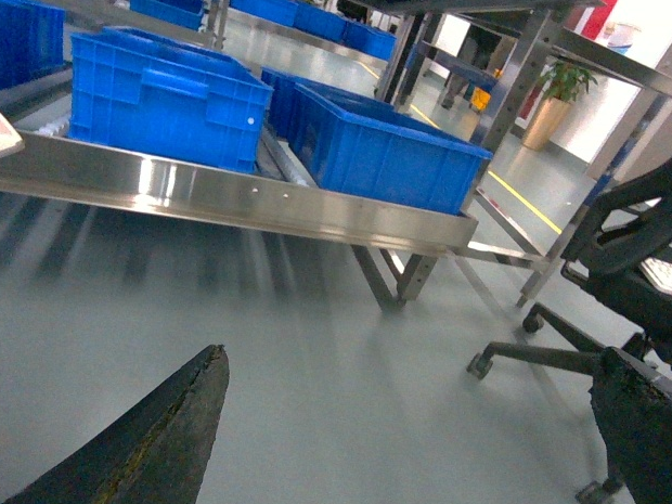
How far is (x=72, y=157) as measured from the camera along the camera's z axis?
0.71 meters

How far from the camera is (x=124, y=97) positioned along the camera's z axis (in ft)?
2.36

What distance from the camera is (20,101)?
0.82 metres

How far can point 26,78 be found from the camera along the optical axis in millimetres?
977

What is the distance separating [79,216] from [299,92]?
2.161ft

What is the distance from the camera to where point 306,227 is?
884 mm

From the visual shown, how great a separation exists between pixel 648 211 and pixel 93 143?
1128 mm

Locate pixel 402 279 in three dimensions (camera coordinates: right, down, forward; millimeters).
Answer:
(209, 85, 1351)

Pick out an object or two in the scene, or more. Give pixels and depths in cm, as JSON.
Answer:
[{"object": "office chair", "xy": [633, 299], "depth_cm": 89.7}]

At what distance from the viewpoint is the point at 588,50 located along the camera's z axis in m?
1.06

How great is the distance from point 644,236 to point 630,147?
1.780 ft

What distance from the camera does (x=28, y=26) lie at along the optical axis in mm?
960

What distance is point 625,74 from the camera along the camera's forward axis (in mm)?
1143

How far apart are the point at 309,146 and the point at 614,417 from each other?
95.9 centimetres

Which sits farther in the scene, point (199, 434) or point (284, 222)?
point (284, 222)

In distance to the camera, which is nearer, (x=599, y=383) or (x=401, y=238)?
(x=599, y=383)

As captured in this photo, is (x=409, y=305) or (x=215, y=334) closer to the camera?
(x=215, y=334)

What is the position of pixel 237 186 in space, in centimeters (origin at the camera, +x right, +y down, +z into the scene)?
(-17.9, -11.9, 79.7)
